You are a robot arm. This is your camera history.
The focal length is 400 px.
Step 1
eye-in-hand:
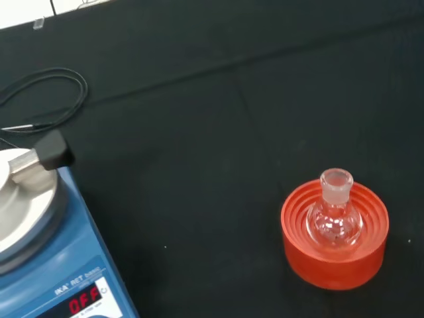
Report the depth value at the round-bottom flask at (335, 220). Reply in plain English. Seen from the camera, the round-bottom flask at (335, 220) lies at a depth of 36.0 centimetres.
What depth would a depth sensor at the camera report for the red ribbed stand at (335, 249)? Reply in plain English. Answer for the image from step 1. The range from the camera to the red ribbed stand at (335, 249) is 35.9 centimetres.
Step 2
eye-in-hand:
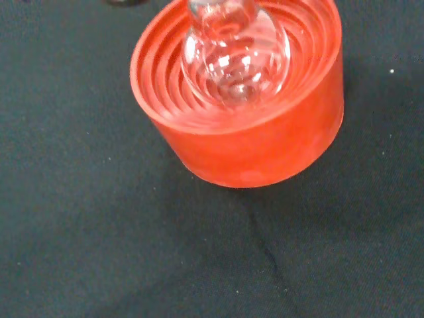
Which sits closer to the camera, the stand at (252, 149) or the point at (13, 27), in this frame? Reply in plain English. Between the point at (13, 27) and the stand at (252, 149), the nearer to the camera turns out to be the stand at (252, 149).
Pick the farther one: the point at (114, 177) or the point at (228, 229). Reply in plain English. Seen from the camera, of the point at (114, 177) and the point at (228, 229) the further one is the point at (114, 177).
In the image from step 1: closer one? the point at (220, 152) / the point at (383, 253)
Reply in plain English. Between the point at (220, 152) and the point at (383, 253), the one more in the foreground is the point at (383, 253).
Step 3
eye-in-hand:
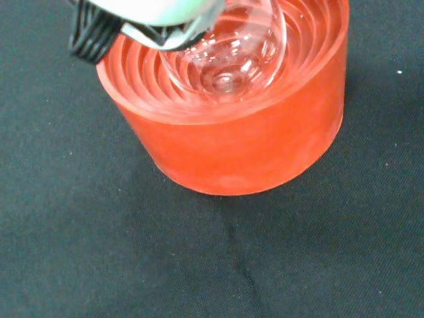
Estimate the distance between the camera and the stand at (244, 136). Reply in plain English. Measured from the camera, the stand at (244, 136) is 13.2 centimetres away.
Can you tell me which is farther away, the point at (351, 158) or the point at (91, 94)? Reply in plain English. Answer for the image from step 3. In terms of distance to the camera, between the point at (351, 158) and the point at (91, 94) the larger belongs to the point at (91, 94).
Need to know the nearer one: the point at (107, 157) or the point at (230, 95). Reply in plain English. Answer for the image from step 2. Depth-wise, of the point at (107, 157) and the point at (230, 95), the nearer is the point at (230, 95).
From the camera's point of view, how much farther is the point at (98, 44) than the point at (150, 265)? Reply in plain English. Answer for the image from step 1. Along the optical axis, the point at (98, 44) lies beyond the point at (150, 265) by 32.2 centimetres.
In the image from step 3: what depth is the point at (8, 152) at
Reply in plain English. The point at (8, 152) appears at a camera distance of 20.6 centimetres.
